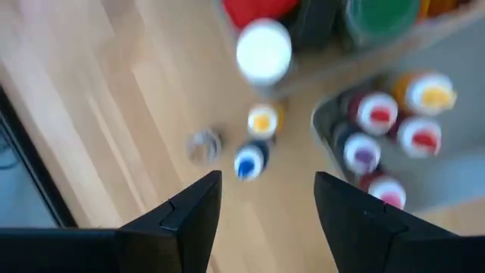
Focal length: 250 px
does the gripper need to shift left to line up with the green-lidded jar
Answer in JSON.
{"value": false}
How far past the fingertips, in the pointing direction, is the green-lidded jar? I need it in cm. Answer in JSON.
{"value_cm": 9.5}
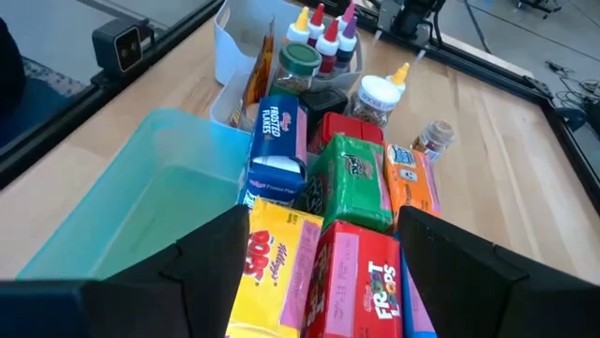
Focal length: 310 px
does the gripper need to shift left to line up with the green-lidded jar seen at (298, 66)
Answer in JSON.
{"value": true}
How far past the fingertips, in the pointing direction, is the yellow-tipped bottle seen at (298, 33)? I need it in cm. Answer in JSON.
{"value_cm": 30.4}
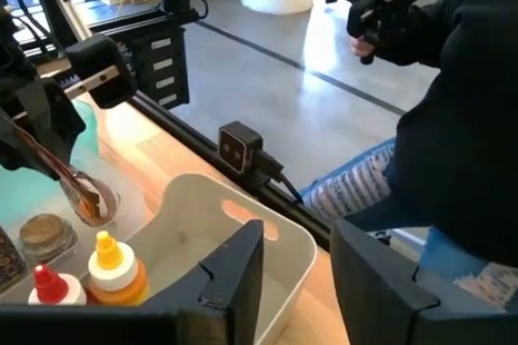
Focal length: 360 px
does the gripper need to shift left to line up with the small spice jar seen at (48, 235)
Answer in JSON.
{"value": true}
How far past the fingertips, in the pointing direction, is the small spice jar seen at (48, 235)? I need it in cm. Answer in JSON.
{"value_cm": 14.8}
